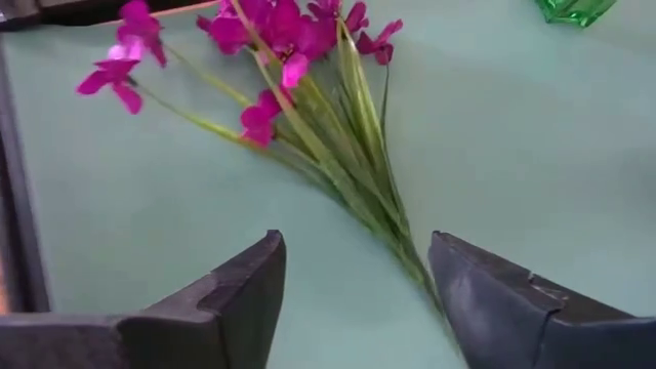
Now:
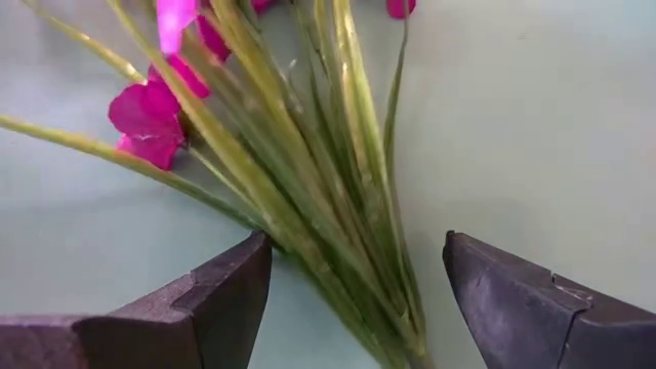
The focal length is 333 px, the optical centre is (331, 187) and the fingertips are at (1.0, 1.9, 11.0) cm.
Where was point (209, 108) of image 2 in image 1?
[297, 113]
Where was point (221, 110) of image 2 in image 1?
[302, 113]
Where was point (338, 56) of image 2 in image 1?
[355, 87]
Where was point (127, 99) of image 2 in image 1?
[248, 111]
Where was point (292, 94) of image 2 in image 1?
[335, 106]
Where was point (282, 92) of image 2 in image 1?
[331, 105]
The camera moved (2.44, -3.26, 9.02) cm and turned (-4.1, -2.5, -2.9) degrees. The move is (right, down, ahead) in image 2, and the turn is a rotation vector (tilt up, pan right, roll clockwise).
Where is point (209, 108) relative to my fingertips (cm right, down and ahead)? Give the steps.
In image 1: (297, 113)
Lens distortion: small
With the camera's turn undone = (297, 113) rotated by (4.1, 2.5, 2.9) degrees = (316, 87)
Shift in x = 316 - 209 = 107 px
Pixels from centre = 316 - 331 = -15 px
Depth = (focal length · move right - pixels from centre · move ahead) / shift = (333 · 2.44 - (-15) · 9.02) / 107 = (812.52 - (-135.3)) / 107 = 947.82 / 107 = 8.9 cm
Right of the camera = (x - centre x) · depth / focal length = (209 - 331) · 8.9 / 333 = -3.3 cm
Down from the camera = (y - centre y) · depth / focal length = (108 - 187) · 8.9 / 333 = -2.1 cm
From the fingertips = (right, down, depth) - fingertips = (-3.3, -2.1, 8.9) - (1.0, 1.9, 11.0) = (-4.3, -4.0, -2.1) cm
Is that point where the fingertips would close? no
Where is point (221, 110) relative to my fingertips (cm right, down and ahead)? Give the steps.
In image 1: (302, 113)
Lens distortion: small
With the camera's turn undone = (302, 113) rotated by (4.1, 2.5, 2.9) degrees = (321, 87)
Shift in x = 321 - 221 = 100 px
Pixels from centre = 321 - 331 = -10 px
Depth = (focal length · move right - pixels from centre · move ahead) / shift = (333 · 2.44 - (-10) · 9.02) / 100 = (812.52 - (-90.2)) / 100 = 902.72 / 100 = 9.0 cm
Right of the camera = (x - centre x) · depth / focal length = (221 - 331) · 9.0 / 333 = -3.0 cm
Down from the camera = (y - centre y) · depth / focal length = (110 - 187) · 9.0 / 333 = -2.1 cm
From the fingertips = (right, down, depth) - fingertips = (-3.0, -2.1, 9.0) - (1.0, 1.9, 11.0) = (-4.0, -4.0, -2.0) cm
Is that point where the fingertips would close? no
